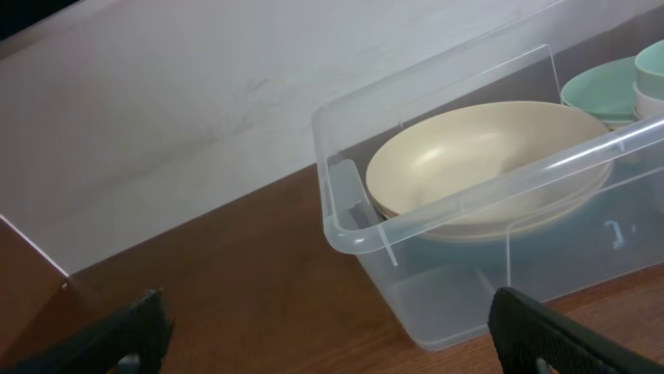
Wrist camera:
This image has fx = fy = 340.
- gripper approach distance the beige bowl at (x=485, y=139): 29.2 cm.
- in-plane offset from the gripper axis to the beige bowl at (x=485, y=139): 17.1 cm to the right, then 4.5 cm down.
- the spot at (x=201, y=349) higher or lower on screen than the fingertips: Lower.
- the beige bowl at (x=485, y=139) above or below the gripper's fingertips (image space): Above.
